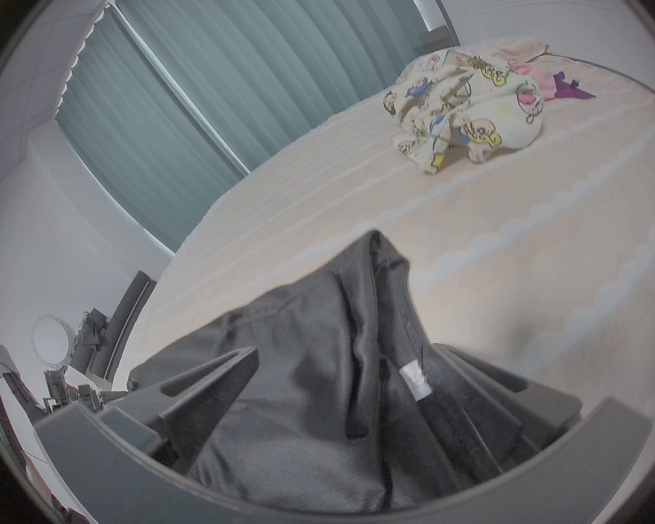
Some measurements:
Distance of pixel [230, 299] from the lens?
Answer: Seen from the camera, pixel [230, 299] lies at a depth of 252 mm.
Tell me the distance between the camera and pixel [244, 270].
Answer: The depth at pixel [244, 270] is 280 mm.
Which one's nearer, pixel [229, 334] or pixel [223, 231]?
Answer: For pixel [229, 334] versus pixel [223, 231], closer to the camera is pixel [229, 334].
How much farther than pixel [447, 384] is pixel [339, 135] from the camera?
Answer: Pixel [339, 135] is farther from the camera than pixel [447, 384] by 435 mm.
